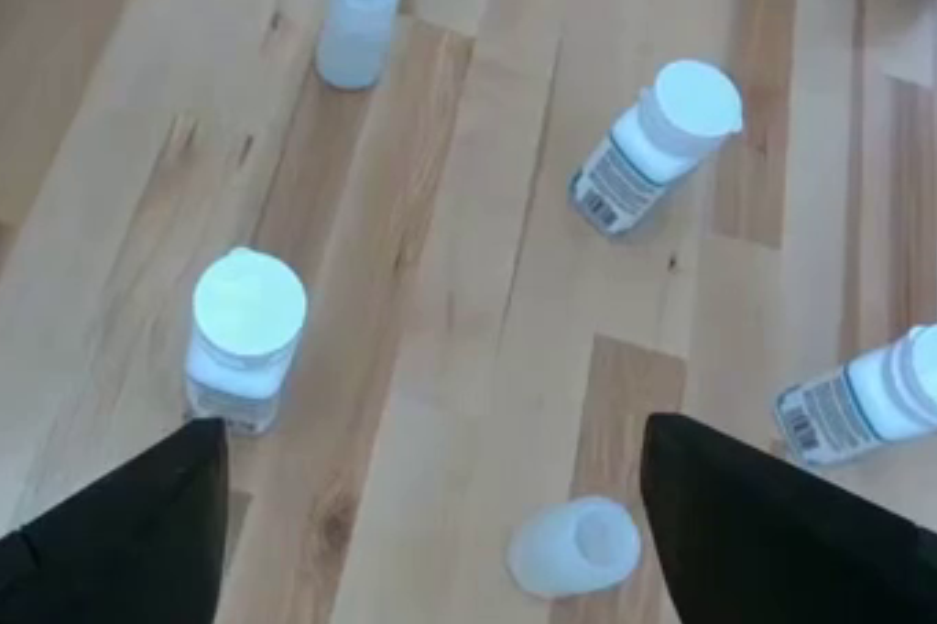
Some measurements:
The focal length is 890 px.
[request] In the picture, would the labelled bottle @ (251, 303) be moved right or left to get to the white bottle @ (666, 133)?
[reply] Right.
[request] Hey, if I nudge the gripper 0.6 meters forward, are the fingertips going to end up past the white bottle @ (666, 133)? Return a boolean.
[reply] True
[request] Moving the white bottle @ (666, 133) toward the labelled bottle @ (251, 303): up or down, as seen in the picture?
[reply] Down.
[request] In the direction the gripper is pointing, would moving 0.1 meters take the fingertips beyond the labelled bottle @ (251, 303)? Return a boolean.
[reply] False
